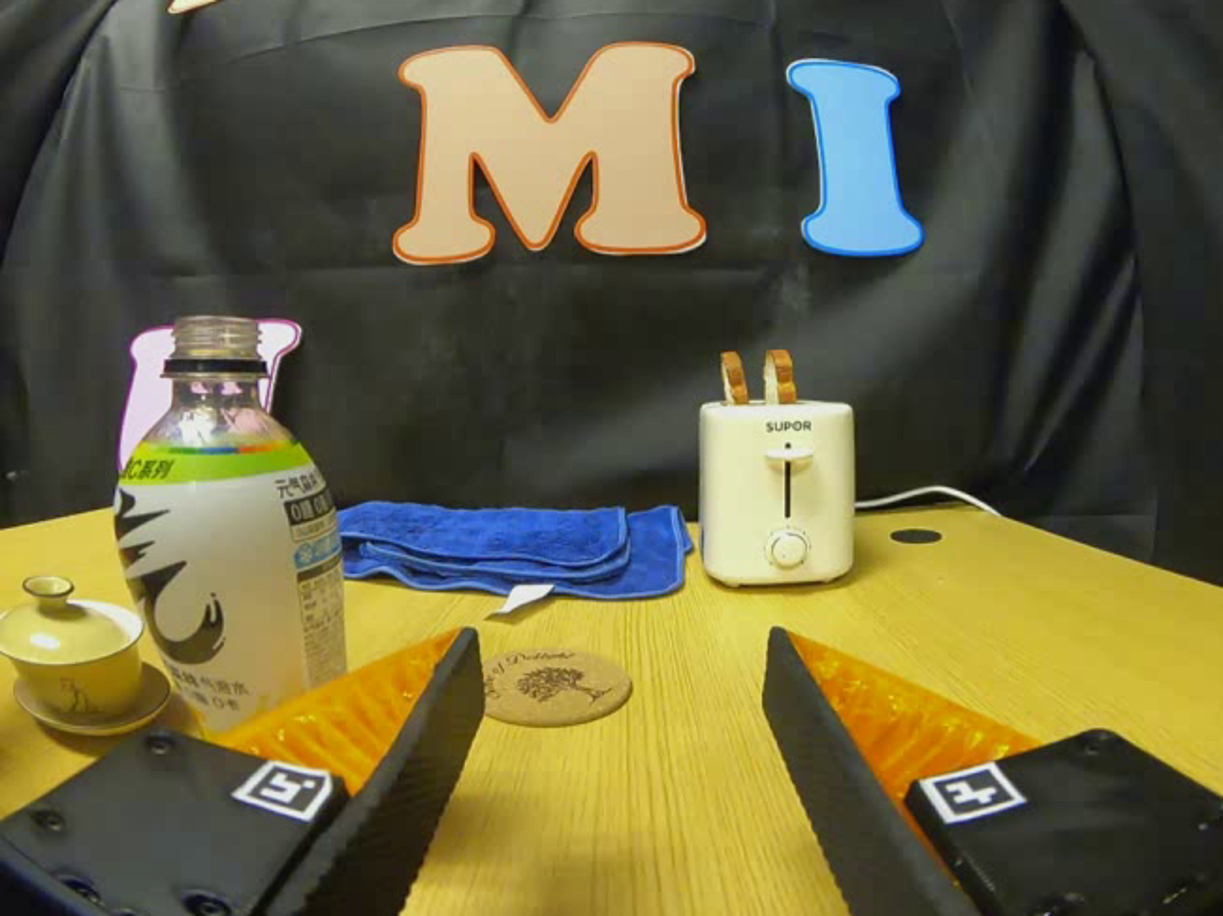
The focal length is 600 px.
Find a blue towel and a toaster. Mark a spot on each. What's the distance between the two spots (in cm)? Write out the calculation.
Blue towel: at (501, 544), depth ≈ 56.9 cm
Toaster: at (776, 488), depth ≈ 52.0 cm
Difference across the image ≈ 27.0 cm
Depth difference = 56.9 − 52.0 = 4.9 cm
Straight-line distance = √(difference across the image² + depth difference²) = √(27.0² + 4.9²) = 27.4 cm
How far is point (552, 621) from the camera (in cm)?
43.8
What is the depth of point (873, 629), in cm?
40.5
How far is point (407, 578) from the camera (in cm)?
50.2
